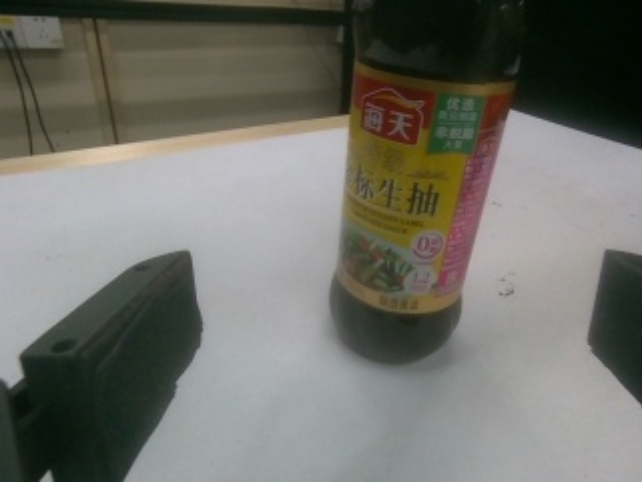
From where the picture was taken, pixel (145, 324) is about 7.4 centimetres away.
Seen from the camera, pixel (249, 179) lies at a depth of 38.1 centimetres.
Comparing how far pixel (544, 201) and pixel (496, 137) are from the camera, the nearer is pixel (496, 137).
